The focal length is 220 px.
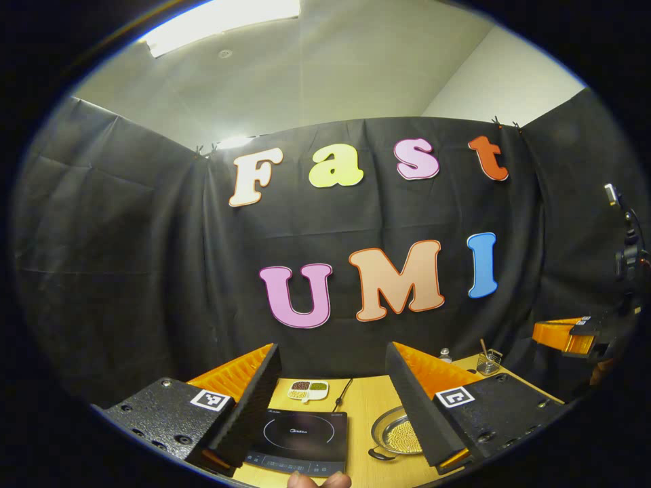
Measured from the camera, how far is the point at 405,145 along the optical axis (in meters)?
0.782

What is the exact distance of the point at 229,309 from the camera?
0.878 m

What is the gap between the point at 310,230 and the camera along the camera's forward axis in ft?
2.717

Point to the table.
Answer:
[365, 413]

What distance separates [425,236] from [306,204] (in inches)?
18.88

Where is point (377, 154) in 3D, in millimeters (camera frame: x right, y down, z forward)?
(211, -421, 804)

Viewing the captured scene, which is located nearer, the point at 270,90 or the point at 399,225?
the point at 399,225

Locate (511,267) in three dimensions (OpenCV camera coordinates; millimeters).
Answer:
(799, 110, 671)

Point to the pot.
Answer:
[397,434]

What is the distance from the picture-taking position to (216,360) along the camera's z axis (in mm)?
801

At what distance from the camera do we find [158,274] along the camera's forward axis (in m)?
0.681

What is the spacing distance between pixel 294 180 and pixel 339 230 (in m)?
0.313

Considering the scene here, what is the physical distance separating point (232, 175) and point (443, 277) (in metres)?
1.067

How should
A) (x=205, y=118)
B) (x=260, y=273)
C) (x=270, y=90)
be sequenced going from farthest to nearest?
(x=205, y=118) → (x=270, y=90) → (x=260, y=273)

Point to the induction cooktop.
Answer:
[300, 436]

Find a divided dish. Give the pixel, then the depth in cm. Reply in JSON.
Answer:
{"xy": [308, 388], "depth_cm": 68.9}

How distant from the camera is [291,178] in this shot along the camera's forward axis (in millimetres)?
877

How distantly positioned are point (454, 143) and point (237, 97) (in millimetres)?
1801

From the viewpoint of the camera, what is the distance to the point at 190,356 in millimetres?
694

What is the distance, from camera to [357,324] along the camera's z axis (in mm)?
770
